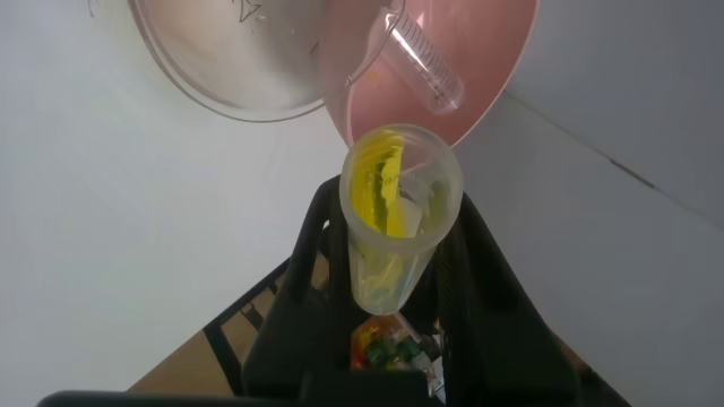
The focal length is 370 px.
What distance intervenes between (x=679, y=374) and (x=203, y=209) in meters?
0.551

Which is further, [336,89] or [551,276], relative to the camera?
[551,276]

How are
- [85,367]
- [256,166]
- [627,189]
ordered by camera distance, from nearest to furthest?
1. [256,166]
2. [85,367]
3. [627,189]

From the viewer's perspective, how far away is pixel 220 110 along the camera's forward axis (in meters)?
0.224

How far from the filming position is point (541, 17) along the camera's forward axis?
1.026 feet

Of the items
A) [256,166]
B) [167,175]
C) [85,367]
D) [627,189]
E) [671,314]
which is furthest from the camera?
[671,314]

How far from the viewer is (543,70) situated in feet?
1.153

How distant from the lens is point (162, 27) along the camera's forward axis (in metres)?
0.175

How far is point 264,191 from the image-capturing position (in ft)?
0.974

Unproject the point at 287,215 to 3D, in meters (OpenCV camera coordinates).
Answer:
(-0.066, 0.007, 0.338)

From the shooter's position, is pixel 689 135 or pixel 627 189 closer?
pixel 689 135

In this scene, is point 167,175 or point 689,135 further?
point 689,135

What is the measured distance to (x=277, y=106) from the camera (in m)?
0.249

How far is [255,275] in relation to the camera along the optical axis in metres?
0.370

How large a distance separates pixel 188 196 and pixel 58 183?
0.240 ft

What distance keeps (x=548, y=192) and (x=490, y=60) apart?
0.853 ft

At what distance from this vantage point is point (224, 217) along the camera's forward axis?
0.948ft

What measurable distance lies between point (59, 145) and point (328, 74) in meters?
0.141

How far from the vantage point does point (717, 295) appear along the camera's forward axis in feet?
1.137

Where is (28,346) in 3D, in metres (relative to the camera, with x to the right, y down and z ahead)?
(-0.230, 0.097, 0.253)

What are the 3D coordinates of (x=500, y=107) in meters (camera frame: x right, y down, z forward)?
(0.171, -0.120, 0.443)

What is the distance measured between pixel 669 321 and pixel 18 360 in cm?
60.9

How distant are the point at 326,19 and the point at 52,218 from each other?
0.196 meters
